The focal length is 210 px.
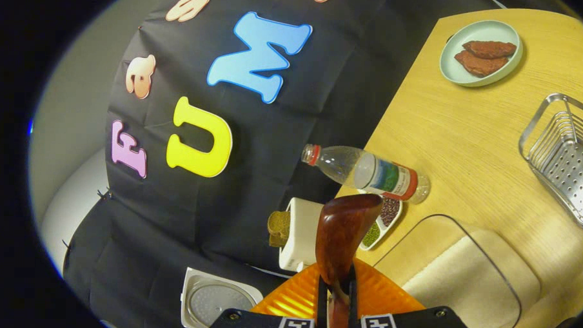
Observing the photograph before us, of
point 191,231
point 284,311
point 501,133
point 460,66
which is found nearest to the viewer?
point 284,311

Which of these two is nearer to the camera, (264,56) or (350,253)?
(350,253)

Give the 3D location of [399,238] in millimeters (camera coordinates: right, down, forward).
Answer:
(184, 149, 306)

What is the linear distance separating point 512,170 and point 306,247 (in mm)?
392

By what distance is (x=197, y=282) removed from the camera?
42.2cm

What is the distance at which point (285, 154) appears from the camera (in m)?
0.727

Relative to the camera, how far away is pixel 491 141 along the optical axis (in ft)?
0.583

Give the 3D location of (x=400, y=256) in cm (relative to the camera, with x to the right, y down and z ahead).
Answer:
(17.3, 17.6, 27.6)

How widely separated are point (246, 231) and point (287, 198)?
0.979 ft

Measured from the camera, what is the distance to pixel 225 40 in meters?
0.586

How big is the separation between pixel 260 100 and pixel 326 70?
0.240 metres

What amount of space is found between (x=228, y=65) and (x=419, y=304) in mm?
783

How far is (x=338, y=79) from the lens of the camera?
0.589 metres

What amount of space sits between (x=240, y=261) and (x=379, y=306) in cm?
108.4

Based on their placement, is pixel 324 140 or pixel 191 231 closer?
pixel 324 140

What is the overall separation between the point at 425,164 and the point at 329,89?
415 millimetres

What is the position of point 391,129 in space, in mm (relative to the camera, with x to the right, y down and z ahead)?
(254, -106, 483)

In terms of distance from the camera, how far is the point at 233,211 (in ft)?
2.827

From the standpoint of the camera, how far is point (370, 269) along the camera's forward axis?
0.108 m

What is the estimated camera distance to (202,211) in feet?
2.864

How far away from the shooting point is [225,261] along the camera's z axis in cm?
93.7

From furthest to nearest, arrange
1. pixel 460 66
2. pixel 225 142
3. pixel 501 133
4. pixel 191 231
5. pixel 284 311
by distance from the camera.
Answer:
pixel 191 231
pixel 225 142
pixel 460 66
pixel 501 133
pixel 284 311
